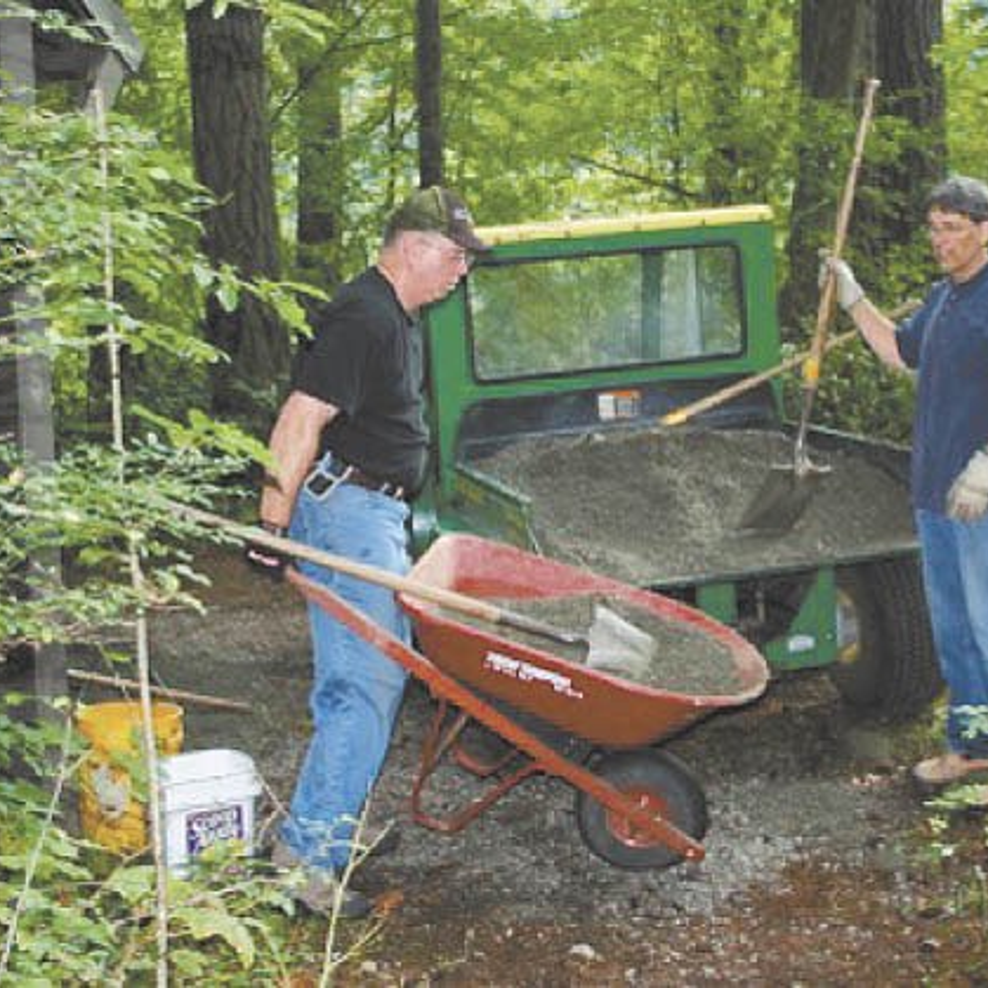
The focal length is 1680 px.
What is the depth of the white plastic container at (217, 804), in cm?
478.9
